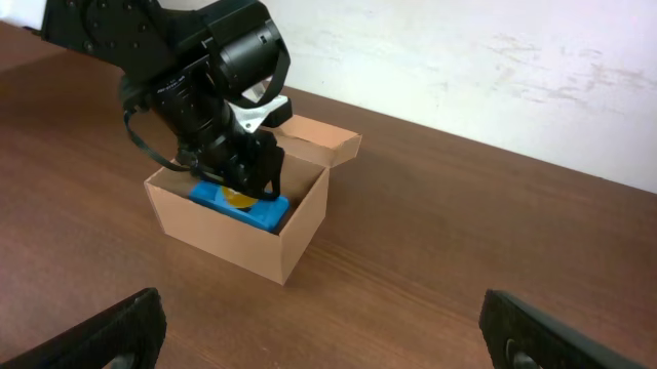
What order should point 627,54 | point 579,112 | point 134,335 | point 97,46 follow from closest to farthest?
point 134,335 → point 97,46 → point 627,54 → point 579,112

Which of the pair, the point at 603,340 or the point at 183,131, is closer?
the point at 183,131

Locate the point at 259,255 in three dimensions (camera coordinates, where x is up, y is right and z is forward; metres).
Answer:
(-0.088, -0.081, 0.405)

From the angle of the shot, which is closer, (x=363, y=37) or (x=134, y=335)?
(x=134, y=335)

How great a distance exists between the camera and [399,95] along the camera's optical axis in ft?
2.340

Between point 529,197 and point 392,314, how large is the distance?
352 millimetres

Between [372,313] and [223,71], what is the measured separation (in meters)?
0.318

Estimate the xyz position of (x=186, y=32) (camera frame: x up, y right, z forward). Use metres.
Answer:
(0.119, -0.109, 0.259)

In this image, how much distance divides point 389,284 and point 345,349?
4.07 inches

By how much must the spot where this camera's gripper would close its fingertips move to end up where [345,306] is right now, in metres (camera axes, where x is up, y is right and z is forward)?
(-0.118, 0.025, 0.316)

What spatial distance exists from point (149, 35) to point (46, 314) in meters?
0.357

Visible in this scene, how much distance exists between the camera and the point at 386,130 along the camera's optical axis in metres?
0.709

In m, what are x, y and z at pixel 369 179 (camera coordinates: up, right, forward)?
(0.006, 0.077, 0.588)

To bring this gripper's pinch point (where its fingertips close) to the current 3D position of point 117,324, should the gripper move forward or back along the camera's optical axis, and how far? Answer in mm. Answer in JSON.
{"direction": "back", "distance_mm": 22}

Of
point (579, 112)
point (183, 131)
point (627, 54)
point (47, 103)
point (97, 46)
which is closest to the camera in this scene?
point (97, 46)

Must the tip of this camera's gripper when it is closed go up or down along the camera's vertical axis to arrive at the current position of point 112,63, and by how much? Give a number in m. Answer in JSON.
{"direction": "up", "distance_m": 0.119}

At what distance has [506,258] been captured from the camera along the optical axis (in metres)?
0.479

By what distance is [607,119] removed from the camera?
571 mm

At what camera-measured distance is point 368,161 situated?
0.628 m

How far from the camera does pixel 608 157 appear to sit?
60.7cm

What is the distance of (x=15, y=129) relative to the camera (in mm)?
633

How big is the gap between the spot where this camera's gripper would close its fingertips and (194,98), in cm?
24.3

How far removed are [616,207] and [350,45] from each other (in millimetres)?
574

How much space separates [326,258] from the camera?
1.514ft

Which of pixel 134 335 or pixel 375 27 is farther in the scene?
pixel 375 27

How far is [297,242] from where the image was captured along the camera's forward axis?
0.428 metres

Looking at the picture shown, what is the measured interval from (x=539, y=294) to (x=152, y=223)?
1.798 feet
